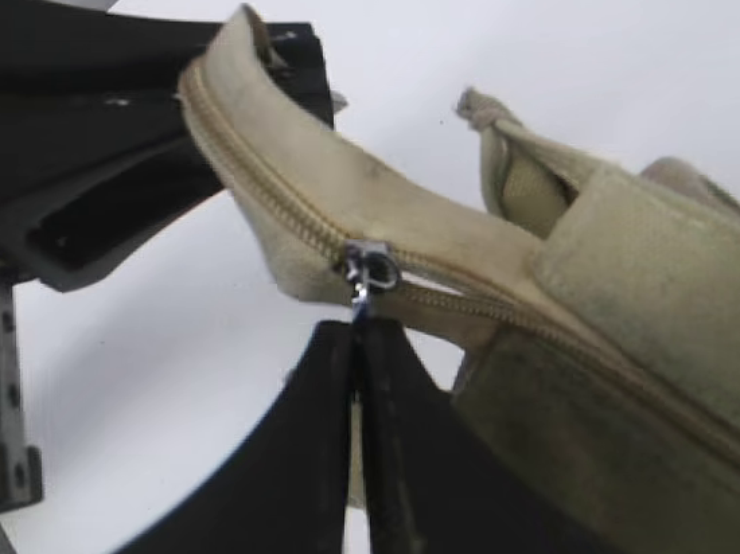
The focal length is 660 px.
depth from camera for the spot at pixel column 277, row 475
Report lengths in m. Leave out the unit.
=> 0.074
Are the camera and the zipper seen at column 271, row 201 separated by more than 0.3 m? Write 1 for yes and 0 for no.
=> 0
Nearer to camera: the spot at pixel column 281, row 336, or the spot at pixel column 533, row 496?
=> spot at pixel column 533, row 496
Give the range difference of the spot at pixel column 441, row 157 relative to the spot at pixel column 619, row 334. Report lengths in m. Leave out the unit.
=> 0.243
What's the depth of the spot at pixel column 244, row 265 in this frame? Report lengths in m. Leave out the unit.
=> 0.392
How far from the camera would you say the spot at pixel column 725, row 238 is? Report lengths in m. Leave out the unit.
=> 0.132
